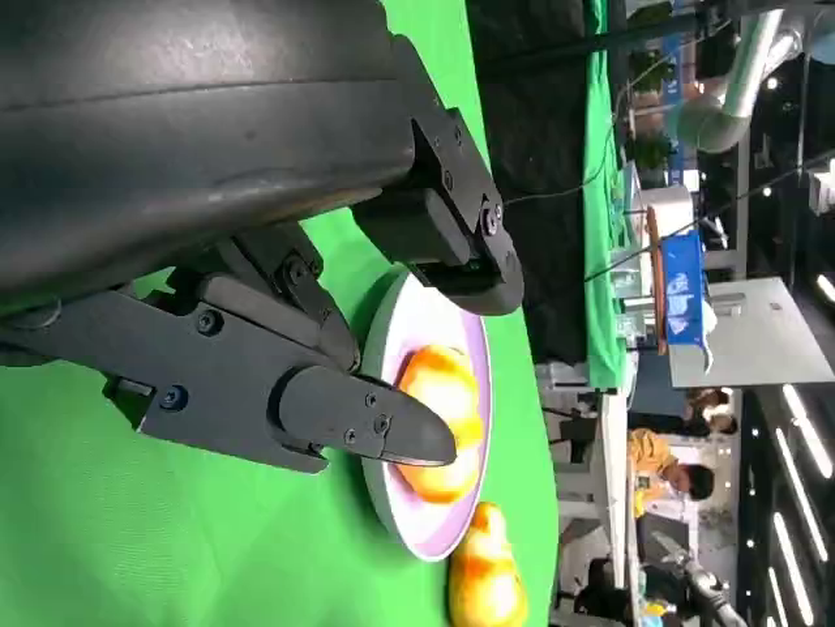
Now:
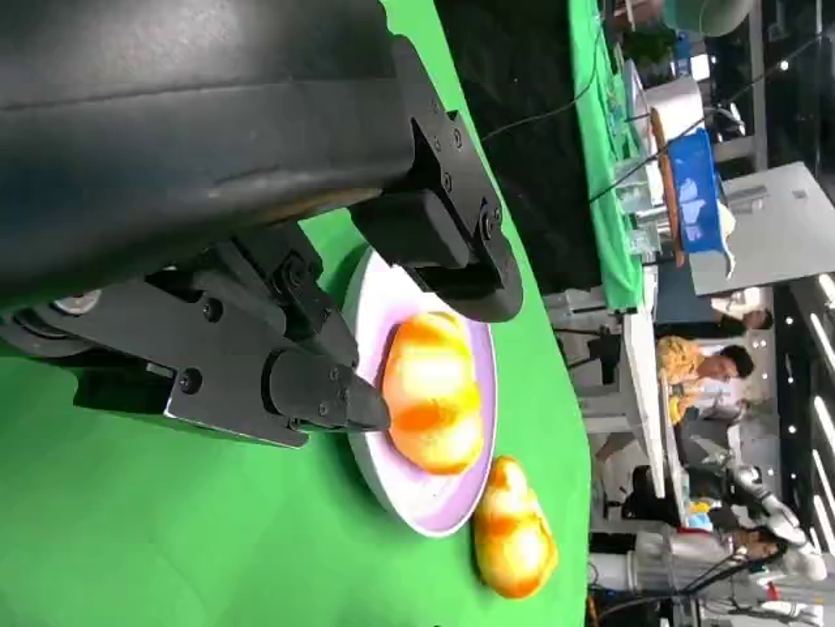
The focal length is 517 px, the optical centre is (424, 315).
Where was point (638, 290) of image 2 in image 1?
[619, 373]
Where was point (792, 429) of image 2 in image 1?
[750, 543]
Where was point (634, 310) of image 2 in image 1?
[614, 391]
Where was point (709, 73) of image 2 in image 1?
[698, 187]
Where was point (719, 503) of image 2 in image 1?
[674, 608]
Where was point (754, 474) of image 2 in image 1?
[713, 580]
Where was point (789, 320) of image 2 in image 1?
[755, 432]
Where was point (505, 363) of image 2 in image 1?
[495, 414]
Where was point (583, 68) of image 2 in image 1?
[593, 159]
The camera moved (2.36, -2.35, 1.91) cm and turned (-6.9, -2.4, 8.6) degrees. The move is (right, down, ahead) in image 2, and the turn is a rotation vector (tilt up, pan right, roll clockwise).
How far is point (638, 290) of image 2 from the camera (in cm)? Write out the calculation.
Same point in image 1: (619, 373)
Lens distortion: small
With the camera's turn undone = (619, 373) rotated by (6.9, 2.4, -8.6) degrees = (645, 279)
Parallax in y = 279 - 290 = -11 px
Pixels from centre = 279 - 315 = -36 px
Depth = (focal length * move down - pixels from centre * move ahead) / parallax = (517 * (-2.35) - (-36) * 1.91) / (-11) = (-1214.95 - (-68.76)) / (-11) = -1146.19 / (-11) = 104.2 cm
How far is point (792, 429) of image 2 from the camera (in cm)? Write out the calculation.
Same point in image 1: (750, 543)
Lens distortion: small
With the camera's turn undone = (750, 543) rotated by (6.9, 2.4, -8.6) degrees = (793, 426)
Parallax in y = 426 - 429 = -3 px, too small to triangulate
Depth by eye: about 491.5 cm
